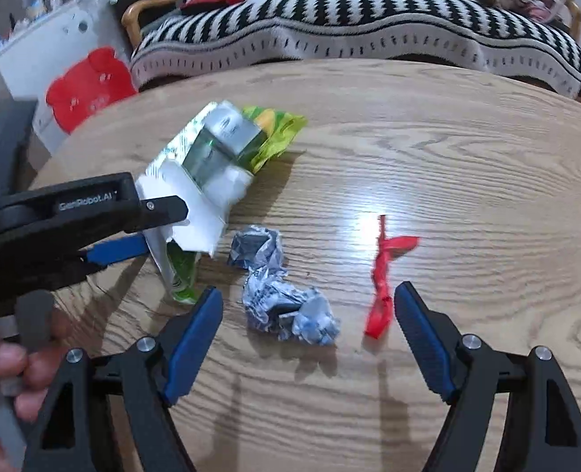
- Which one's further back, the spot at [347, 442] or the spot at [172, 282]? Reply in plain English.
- That would be the spot at [172, 282].
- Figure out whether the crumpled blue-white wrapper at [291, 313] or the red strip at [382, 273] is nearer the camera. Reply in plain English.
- Going with the crumpled blue-white wrapper.
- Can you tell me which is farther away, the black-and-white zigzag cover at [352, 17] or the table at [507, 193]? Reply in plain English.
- The black-and-white zigzag cover is the farther one.
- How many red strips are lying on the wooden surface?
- There is one red strip on the surface.
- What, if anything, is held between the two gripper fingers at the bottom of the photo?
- The gripper fingers aren't holding anything.
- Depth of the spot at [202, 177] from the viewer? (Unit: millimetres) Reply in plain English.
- The spot at [202, 177] sits about 193 mm away.
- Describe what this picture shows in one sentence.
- A black gripper reaches over a wooden table scattered with crumpled wrappers and a red strip, with a hand at the left edge and black-and-white patterned fabric behind.
